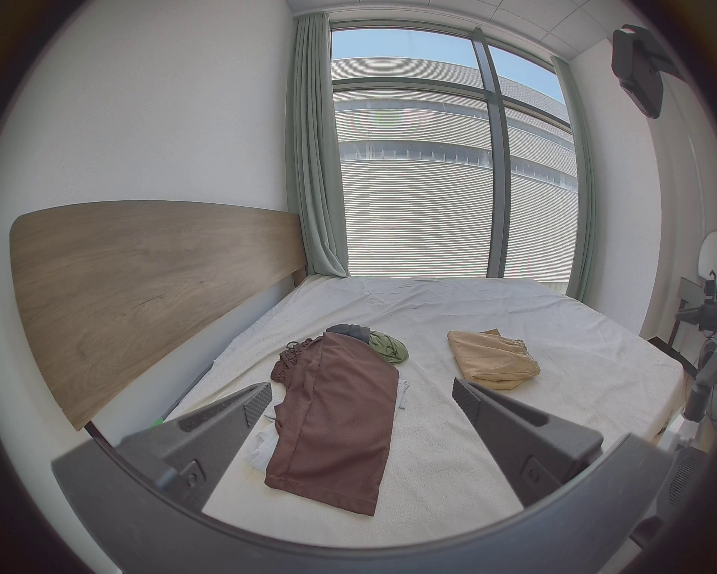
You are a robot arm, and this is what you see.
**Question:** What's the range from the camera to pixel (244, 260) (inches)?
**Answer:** Roughly 28.7 inches from the viewpoint.

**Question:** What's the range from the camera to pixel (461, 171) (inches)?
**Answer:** Roughly 51.0 inches from the viewpoint.

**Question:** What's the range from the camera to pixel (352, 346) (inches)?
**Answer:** Roughly 20.9 inches from the viewpoint.

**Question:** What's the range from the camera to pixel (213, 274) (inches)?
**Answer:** Roughly 21.8 inches from the viewpoint.

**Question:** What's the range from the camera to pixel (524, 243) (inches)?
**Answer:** Roughly 52.3 inches from the viewpoint.

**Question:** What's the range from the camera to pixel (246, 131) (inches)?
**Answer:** Roughly 26.9 inches from the viewpoint.

